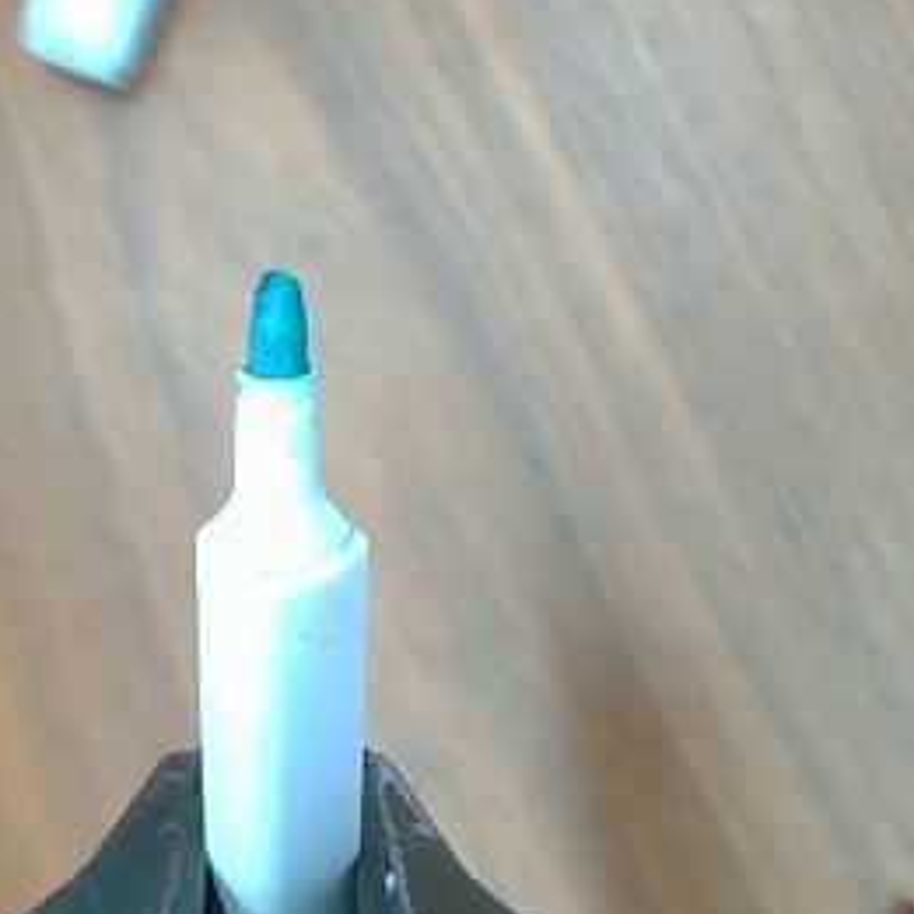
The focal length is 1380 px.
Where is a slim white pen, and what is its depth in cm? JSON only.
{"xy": [281, 555], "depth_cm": 9.7}
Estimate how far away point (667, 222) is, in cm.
25.2
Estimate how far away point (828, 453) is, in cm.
24.3
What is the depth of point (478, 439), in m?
0.262
